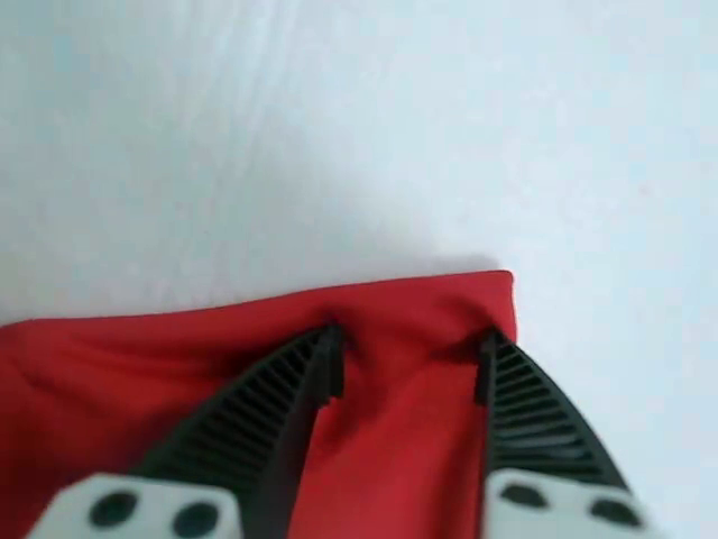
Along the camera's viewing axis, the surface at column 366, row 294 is 12.8 cm out.
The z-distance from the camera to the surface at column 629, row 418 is 15.1 cm.
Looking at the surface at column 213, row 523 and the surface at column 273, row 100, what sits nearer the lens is the surface at column 213, row 523.
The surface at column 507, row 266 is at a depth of 13.7 cm.
